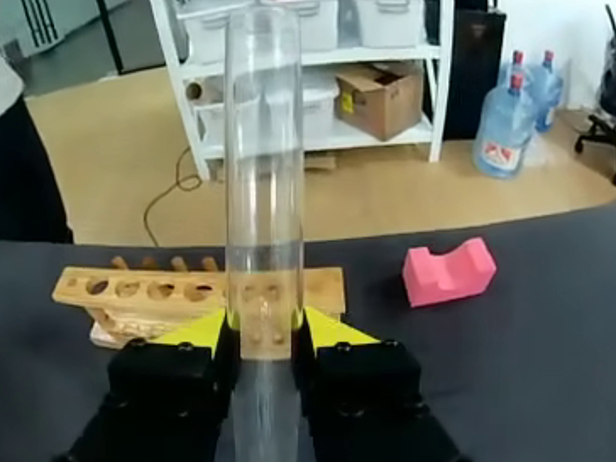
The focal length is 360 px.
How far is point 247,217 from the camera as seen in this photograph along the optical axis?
0.096 m

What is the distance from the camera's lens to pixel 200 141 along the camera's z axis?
1.557 meters

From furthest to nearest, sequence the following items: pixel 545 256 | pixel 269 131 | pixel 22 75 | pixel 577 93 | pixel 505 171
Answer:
pixel 22 75
pixel 577 93
pixel 505 171
pixel 545 256
pixel 269 131

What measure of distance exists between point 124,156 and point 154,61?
1571 mm

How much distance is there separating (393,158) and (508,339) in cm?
151.2

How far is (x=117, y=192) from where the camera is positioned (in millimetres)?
1705

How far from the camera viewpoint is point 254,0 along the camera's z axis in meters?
1.163

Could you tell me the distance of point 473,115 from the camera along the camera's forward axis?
1658 millimetres

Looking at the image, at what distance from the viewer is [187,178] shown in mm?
1730

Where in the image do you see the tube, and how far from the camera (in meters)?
(263, 176), 0.096 meters

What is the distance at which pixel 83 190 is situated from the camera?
1.742m

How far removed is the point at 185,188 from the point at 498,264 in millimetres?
1571

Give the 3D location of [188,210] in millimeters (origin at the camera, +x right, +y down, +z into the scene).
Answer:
(-544, -86, 1575)

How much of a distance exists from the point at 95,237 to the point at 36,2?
2.913 metres

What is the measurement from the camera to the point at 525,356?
10.80 inches

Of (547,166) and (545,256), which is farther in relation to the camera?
(547,166)

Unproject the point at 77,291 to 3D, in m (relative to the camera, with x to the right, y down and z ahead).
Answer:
(-0.187, 0.057, 0.249)

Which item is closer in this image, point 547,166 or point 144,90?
point 547,166
